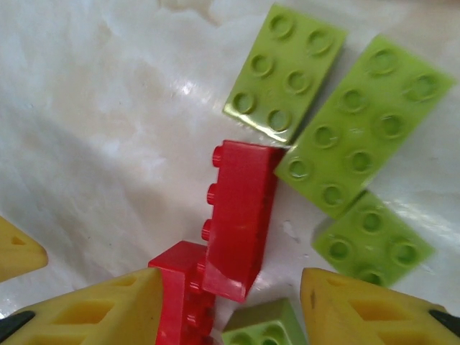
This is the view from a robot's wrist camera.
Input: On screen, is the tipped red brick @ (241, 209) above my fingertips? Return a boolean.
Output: True
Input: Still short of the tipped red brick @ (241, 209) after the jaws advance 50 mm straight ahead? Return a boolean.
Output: False
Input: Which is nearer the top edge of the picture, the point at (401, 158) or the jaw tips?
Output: The point at (401, 158)
